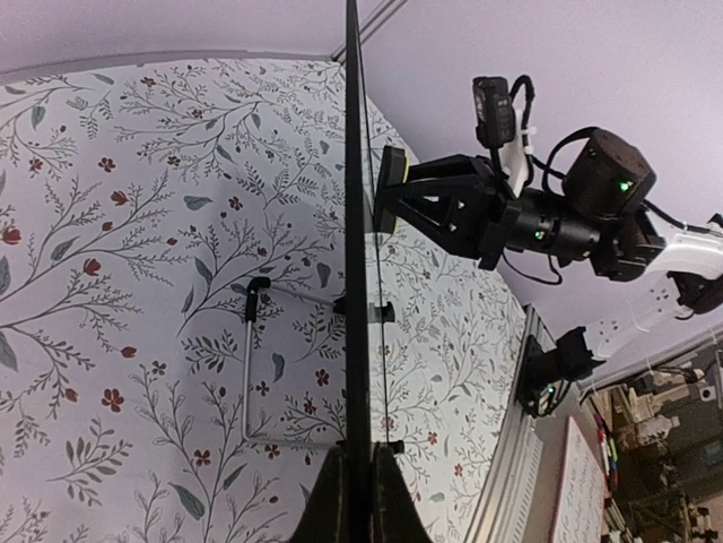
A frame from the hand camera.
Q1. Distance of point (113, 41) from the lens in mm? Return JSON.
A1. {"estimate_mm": 345}

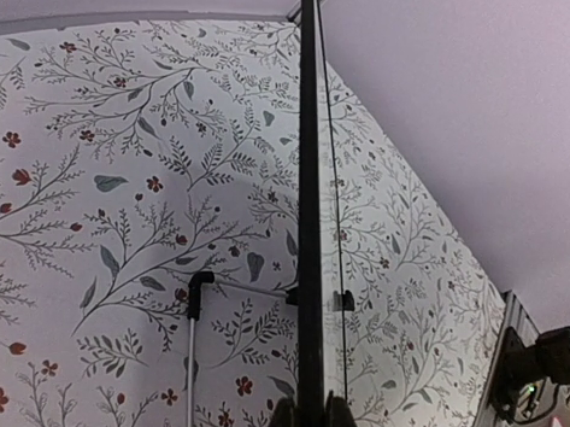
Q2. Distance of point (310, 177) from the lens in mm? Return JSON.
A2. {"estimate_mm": 117}

